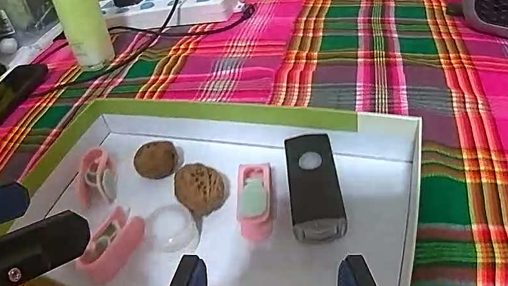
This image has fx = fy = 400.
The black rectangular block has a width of 2.6 cm.
